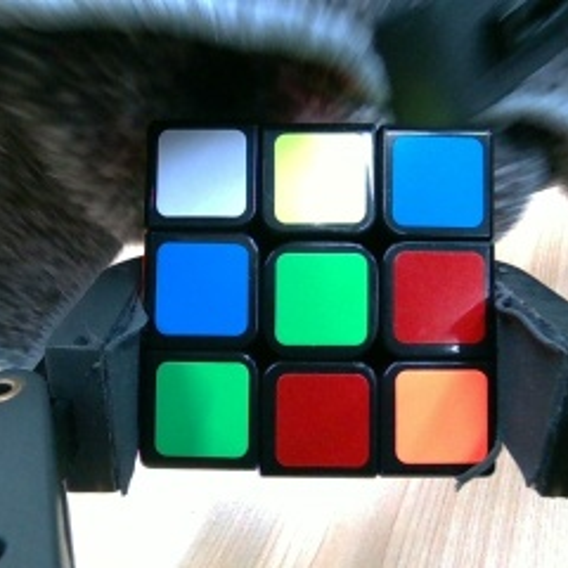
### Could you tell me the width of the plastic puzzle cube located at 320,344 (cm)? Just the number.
6.1

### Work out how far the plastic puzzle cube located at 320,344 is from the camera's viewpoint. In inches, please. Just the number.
3.5

